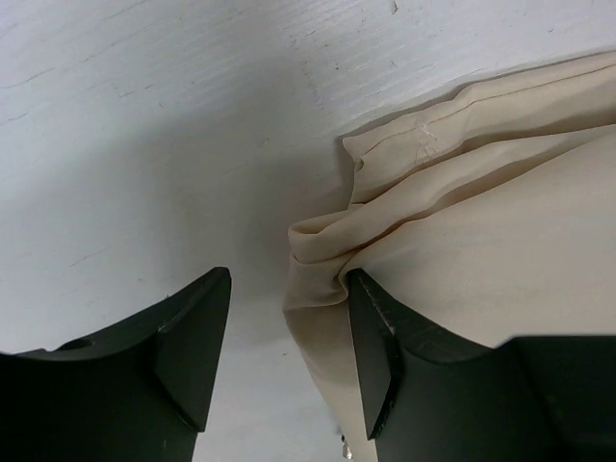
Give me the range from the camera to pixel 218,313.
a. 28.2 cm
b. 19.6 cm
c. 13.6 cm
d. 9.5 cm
c
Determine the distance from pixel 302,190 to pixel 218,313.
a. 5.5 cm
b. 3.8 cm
a
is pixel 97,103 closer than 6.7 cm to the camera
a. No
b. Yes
a
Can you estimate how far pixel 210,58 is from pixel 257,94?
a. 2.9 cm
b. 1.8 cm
b
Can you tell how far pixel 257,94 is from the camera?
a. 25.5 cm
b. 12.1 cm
b
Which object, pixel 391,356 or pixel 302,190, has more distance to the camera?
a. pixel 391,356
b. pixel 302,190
b
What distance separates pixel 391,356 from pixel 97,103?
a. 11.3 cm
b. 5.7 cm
a
